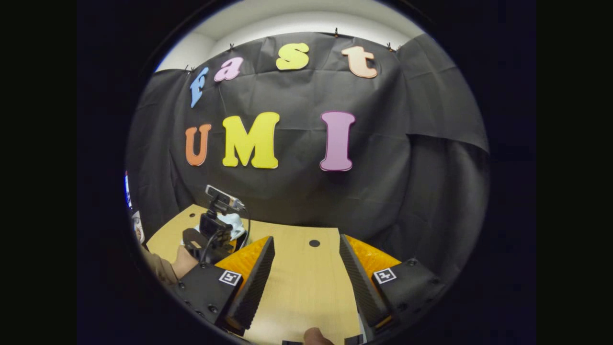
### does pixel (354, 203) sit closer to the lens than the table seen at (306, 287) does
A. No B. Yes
A

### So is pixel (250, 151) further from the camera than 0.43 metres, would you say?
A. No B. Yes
B

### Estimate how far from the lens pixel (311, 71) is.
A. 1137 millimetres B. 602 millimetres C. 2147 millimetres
B

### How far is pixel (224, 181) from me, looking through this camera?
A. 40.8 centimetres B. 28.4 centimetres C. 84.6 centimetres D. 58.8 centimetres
C

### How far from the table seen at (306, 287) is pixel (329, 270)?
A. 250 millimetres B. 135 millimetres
B

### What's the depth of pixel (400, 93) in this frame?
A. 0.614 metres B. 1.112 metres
A

